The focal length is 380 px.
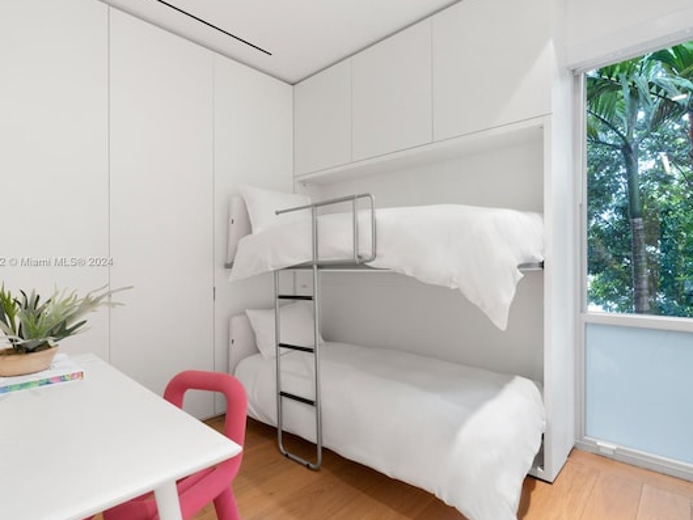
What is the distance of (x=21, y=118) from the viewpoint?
1975 millimetres

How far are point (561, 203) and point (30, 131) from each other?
270 cm

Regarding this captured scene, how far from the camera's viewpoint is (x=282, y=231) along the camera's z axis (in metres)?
2.03

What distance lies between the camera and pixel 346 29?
2.46 meters

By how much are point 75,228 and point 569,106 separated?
2.77 m

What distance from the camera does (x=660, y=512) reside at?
154 cm

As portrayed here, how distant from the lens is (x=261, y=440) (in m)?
2.34

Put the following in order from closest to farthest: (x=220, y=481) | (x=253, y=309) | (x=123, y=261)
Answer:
(x=220, y=481)
(x=123, y=261)
(x=253, y=309)

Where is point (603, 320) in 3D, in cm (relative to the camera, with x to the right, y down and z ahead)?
(142, 33, 206)

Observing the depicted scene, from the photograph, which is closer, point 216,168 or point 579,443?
point 579,443

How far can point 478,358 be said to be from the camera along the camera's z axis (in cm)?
231

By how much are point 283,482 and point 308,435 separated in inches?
9.3

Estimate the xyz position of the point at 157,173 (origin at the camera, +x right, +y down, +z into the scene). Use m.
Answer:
(-1.15, -0.53, 2.42)

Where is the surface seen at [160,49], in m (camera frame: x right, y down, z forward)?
(-1.14, -1.30, 2.44)

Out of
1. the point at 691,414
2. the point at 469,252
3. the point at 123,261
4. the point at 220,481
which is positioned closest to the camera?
the point at 220,481

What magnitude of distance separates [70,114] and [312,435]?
2.11m

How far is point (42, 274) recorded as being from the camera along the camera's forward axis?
2.03 meters

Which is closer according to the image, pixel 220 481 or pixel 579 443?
pixel 220 481

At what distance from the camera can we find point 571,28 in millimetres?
2031

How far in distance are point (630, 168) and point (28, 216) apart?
315cm

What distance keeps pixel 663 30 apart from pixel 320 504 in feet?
8.86

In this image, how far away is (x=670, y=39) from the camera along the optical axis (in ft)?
5.94

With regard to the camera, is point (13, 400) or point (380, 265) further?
point (380, 265)
